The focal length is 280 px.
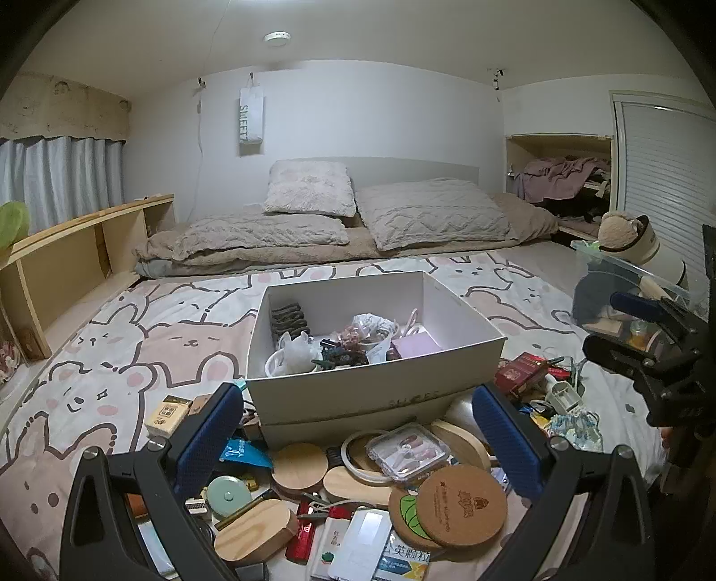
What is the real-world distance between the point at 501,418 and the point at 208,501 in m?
0.292

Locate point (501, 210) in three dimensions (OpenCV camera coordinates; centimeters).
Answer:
(70.3, -45.9, 112.8)

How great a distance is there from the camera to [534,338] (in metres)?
0.487

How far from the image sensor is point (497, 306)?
632 millimetres

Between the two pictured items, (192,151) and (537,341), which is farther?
(192,151)

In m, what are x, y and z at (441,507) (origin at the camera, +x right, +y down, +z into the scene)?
(0.080, 0.186, 0.194)

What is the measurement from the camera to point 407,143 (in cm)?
127.5

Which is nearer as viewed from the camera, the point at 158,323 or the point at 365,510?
the point at 365,510

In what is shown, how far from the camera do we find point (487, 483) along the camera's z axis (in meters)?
0.213

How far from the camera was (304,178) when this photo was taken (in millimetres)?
1077

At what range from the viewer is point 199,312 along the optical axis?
0.641 meters

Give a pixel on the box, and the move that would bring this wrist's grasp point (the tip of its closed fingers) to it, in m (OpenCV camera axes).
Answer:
(376, 353), offset (0.033, 0.036, 0.275)

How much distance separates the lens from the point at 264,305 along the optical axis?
43.7 centimetres

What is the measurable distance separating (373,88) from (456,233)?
35.24 inches

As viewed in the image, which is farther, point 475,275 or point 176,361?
point 475,275

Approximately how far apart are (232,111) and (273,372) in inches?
52.84

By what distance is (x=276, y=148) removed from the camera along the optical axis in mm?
1162

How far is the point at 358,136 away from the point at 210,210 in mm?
851
